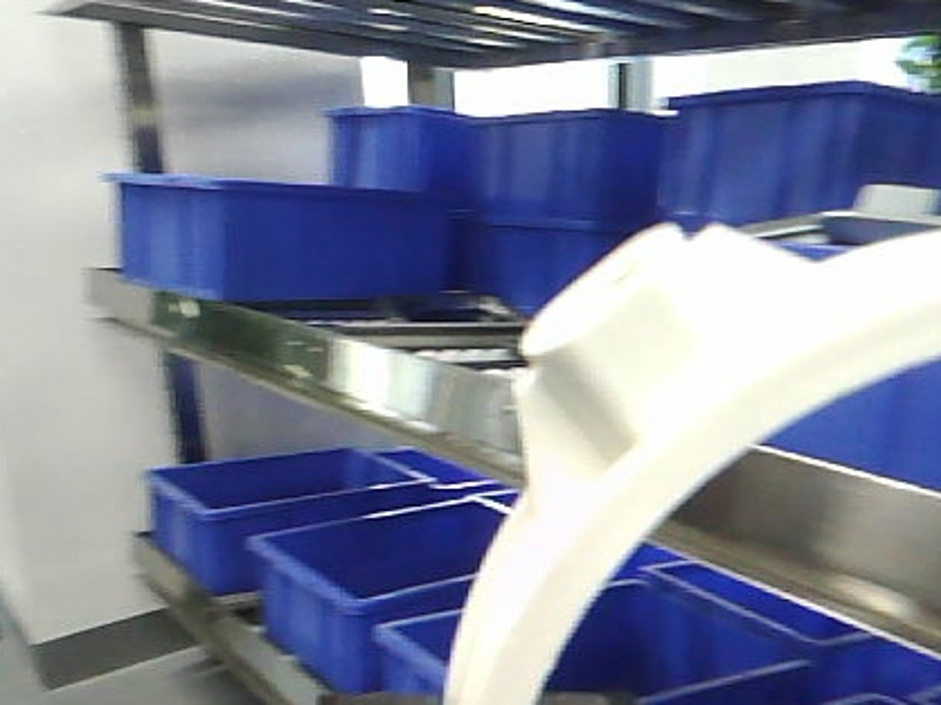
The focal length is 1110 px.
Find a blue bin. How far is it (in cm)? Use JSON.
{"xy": [212, 239], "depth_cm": 159.9}
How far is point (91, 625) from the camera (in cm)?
258.5
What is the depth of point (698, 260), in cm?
9.9
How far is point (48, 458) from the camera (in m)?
2.443
